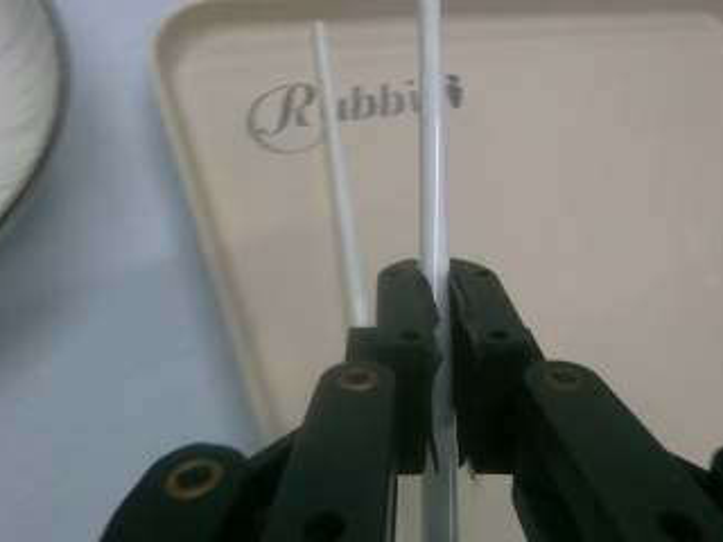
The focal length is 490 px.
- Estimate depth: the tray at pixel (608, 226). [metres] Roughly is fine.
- 0.22 metres or so.
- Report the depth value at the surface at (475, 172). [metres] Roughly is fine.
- It's roughly 0.21 metres from the lens.
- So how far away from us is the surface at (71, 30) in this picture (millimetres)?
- About 182 millimetres.
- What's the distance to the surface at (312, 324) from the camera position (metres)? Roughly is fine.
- It's 0.16 metres away.
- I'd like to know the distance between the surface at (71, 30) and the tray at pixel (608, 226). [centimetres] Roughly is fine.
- Around 23 centimetres.
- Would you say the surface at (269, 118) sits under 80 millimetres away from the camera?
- No
